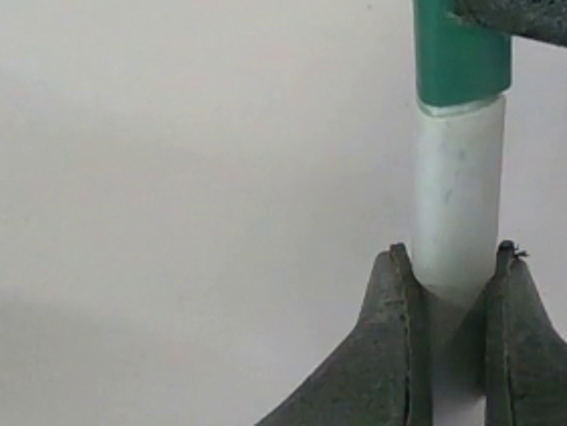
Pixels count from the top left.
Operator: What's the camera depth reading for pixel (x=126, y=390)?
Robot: Around 28.5cm.
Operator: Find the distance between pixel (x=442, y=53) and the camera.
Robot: The depth is 10.3cm.
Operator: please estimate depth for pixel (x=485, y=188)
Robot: 11.3cm, roughly.
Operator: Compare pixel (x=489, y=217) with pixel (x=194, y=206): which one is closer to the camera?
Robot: It looks like pixel (x=489, y=217) is nearer.
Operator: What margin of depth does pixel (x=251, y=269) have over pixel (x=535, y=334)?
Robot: 17.6cm, approximately.
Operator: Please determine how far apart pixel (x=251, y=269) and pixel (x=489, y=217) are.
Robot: roughly 16.7cm
